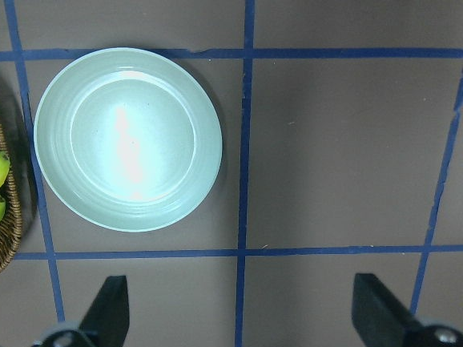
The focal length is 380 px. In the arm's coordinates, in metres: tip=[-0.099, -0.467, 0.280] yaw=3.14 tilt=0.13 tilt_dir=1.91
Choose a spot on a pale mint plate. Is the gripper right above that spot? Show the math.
Pale mint plate: pixel (127, 130)
Where the gripper would land: (217, 148)
Error right in the picture ≈ -0.097 m
Error up in the picture ≈ 0.020 m
Picture right, in the arm's axes = (cos(yaw), sin(yaw)) = (cos(3.14), sin(3.14)) = (-1.000, 0.002)
Picture up, in the arm's axes = (-sin(yaw), cos(yaw)) = (-0.002, -1.000)
Move = error right · picture right + error up · picture up = -0.097 · (-1.000, 0.002) + 0.020 · (-0.002, -1.000) = (0.097, -0.020) m
Goal = tip + move = (-0.099, -0.467) + (0.097, -0.020) = (-0.002, -0.487) m
Distance to move = √(0.097² + (-0.020)²) = 0.099 m
Lined up (within 0.02 m)? 0.099 ≥ 0.02, so no
